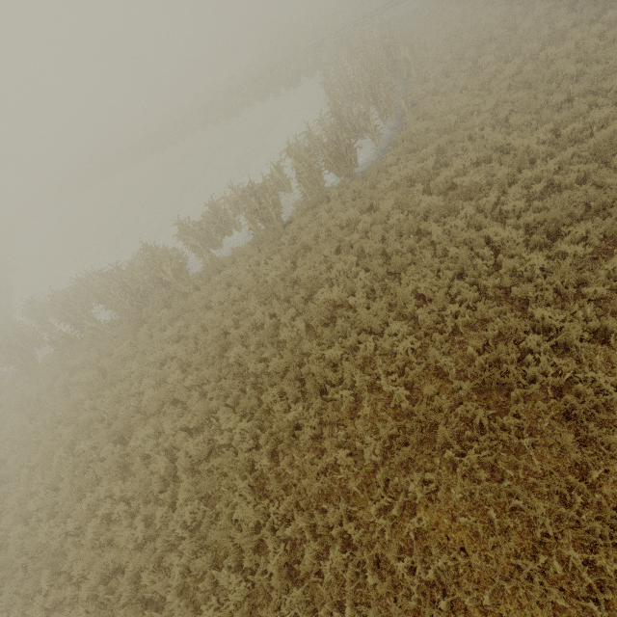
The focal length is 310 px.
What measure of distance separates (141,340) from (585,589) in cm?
1372

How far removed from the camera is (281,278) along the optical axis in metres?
11.3

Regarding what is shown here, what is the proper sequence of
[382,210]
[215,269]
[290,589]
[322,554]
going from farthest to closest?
[215,269] > [382,210] > [322,554] > [290,589]

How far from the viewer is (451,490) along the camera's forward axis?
5.71 meters

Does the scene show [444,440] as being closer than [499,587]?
No

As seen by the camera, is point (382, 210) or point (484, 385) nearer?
point (484, 385)

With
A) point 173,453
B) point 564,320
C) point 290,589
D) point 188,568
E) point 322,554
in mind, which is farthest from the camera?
point 173,453

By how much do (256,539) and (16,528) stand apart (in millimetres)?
8429

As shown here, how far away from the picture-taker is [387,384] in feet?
23.7

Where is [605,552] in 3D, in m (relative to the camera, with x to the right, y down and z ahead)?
(4.34, 3.56, 4.50)

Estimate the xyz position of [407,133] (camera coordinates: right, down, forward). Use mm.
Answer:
(4332, -7670, 13523)

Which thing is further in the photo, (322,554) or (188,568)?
(188,568)

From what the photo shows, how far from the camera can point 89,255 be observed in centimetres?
2605

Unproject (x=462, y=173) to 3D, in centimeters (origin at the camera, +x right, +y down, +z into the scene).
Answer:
(504, -444, 1012)

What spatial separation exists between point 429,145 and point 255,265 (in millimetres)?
8059

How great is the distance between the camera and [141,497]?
8516mm

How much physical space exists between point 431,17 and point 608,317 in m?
25.7

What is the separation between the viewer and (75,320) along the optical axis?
1537 cm

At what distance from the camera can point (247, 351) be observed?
9836mm

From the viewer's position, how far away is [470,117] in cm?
1169
